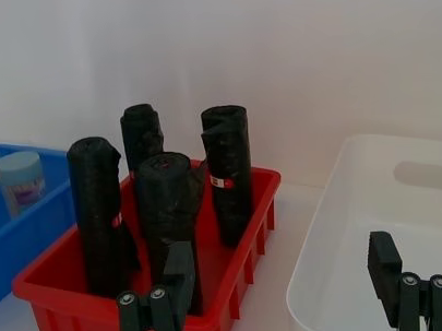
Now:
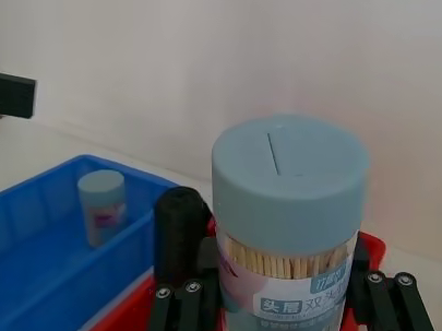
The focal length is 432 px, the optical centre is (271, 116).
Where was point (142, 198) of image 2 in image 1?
[60, 173]
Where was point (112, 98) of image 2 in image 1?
[19, 92]
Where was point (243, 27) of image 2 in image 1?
[137, 7]
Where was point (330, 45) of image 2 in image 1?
[215, 13]
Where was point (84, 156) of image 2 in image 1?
out of view
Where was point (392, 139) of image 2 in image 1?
[279, 88]
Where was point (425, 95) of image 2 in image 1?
[299, 46]
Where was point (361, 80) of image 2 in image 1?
[246, 41]
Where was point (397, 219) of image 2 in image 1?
[294, 158]
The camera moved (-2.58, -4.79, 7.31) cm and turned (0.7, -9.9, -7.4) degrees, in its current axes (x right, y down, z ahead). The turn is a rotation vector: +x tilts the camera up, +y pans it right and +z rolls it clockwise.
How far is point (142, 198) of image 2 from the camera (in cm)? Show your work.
Same point in image 1: (60, 173)
Lens distortion: small
With the camera's turn undone = (60, 173) rotated by (-0.7, 9.9, 7.4) degrees = (140, 153)
Parallax in y = 153 − 198 = -45 px
Pixels from centre = 153 − 116 = 37 px
Depth = (focal length × move down − pixels from centre × move ahead) / parallax = (432 × (-4.79) − 37 × 7.31) / (-45) = (-2069.28 − 270.47) / (-45) = -2339.75 / (-45) = 52.0 cm
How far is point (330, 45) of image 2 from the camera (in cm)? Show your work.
Same point in image 1: (215, 13)
Lens distortion: small
With the camera's turn undone = (215, 13) rotated by (-0.7, 9.9, 7.4) degrees = (303, 18)
Parallax in x = 303 − 330 = -27 px
Pixels from centre = 303 − 271 = 32 px
Depth = (focal length × move right − pixels from centre × move ahead) / parallax = (432 × (-2.58) − 32 × 7.31) / (-27) = (-1114.56 − 233.92) / (-27) = -1348.48 / (-27) = 49.9 cm
